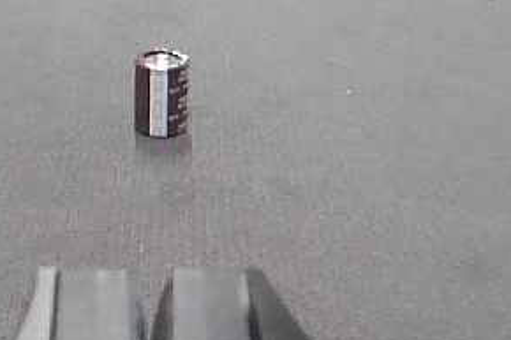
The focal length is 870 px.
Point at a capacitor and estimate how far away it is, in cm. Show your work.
Position in the image: (162, 94)
Endpoints: (161, 50), (161, 138)
Apparent span = 138 - 50 = 88 px
Actual span ~ 4.9 cm
Depth = focal length * actual span / apparent span = 870 * 4.9 / 88 = 48.4 cm
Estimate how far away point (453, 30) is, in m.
0.642
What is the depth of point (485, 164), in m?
0.465
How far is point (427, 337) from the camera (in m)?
0.342
